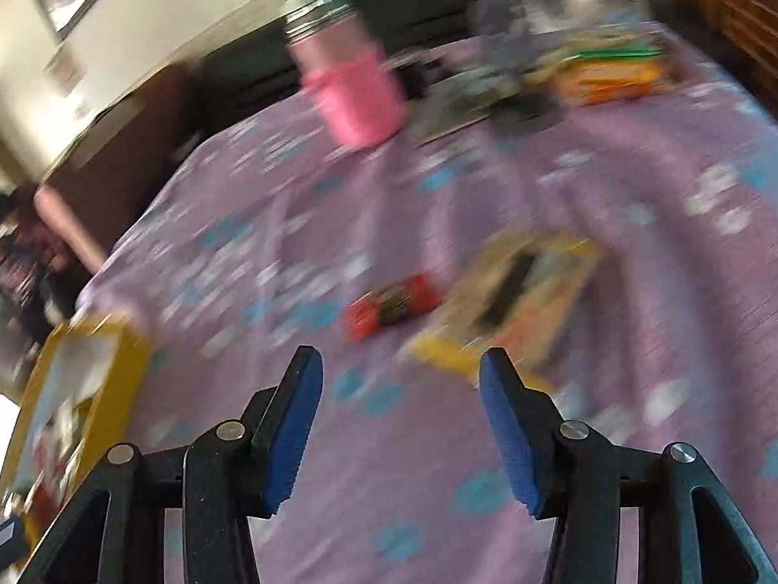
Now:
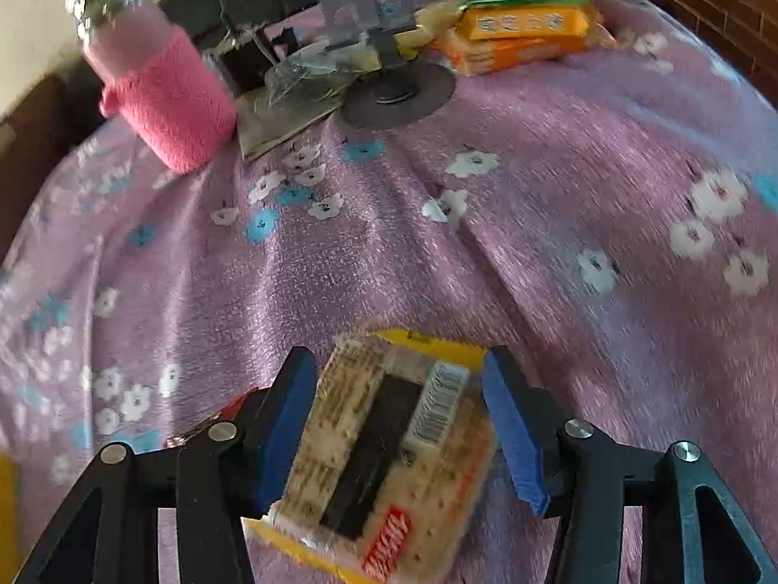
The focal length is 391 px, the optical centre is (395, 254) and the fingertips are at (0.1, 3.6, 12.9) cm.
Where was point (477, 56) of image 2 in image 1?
[579, 93]
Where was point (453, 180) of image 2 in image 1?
[560, 165]
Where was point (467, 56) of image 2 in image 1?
[572, 93]
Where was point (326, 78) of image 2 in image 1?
[478, 97]
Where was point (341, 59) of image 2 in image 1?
[489, 86]
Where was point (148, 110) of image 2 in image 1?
[343, 98]
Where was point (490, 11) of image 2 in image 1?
[589, 63]
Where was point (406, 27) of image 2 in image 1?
[536, 69]
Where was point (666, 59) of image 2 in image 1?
[708, 101]
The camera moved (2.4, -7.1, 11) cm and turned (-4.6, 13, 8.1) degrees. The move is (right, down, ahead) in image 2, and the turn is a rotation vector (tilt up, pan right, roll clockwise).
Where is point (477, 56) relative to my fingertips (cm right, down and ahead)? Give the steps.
Same point in image 1: (579, 93)
Lens distortion: too large to triangulate
Depth ≈ 22.8 cm
Right of the camera ≈ 5.4 cm
Down from the camera ≈ -13.0 cm
From the fingertips = (right, down, depth) - fingertips = (5.4, -13.0, 22.8) - (0.1, 3.6, 12.9) = (5.3, -16.6, 9.9) cm
Between the fingers? no
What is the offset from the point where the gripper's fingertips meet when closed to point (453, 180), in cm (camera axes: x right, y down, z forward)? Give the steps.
Same point in image 1: (560, 165)
Lens distortion: too large to triangulate
Depth ≈ 18.8 cm
Right of the camera = (x - centre x) × depth / focal length = (453 - 395) × 18.8 / 391 = 2.8 cm
Down from the camera = (y - centre y) × depth / focal length = (180 - 254) × 18.8 / 391 = -3.6 cm
From the fingertips = (right, down, depth) - fingertips = (2.8, -3.6, 18.8) - (0.1, 3.6, 12.9) = (2.7, -7.2, 5.9) cm
Between the fingers? no
